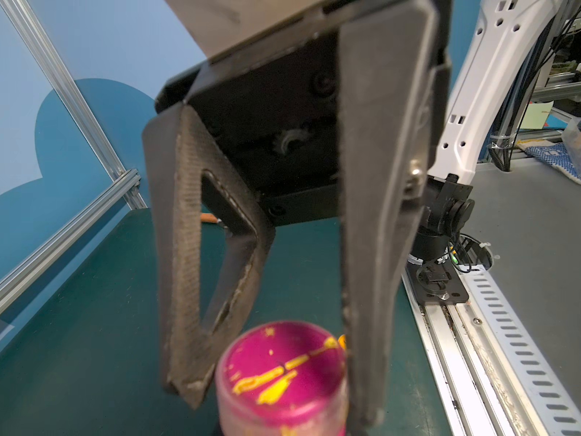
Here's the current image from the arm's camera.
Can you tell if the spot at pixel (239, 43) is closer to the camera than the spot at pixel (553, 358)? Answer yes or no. Yes.
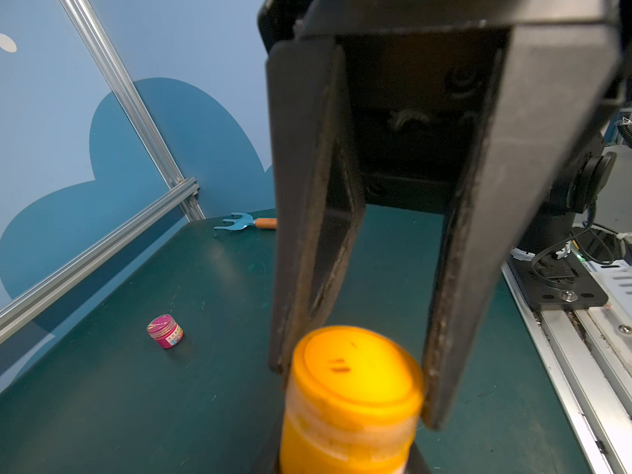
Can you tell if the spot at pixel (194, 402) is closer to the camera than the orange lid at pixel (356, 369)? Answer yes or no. No.
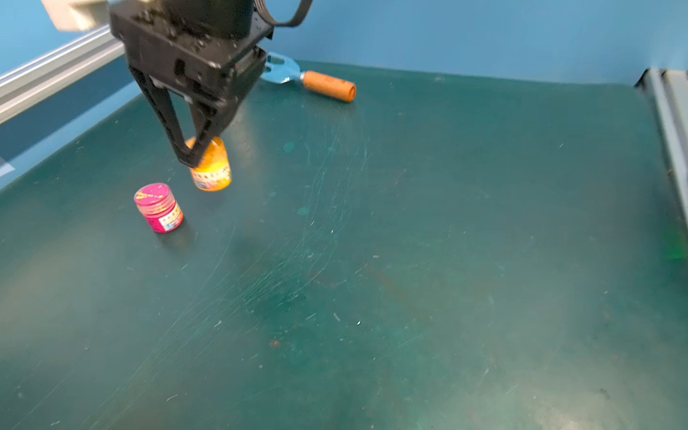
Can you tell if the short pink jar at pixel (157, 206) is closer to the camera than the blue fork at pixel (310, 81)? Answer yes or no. Yes.
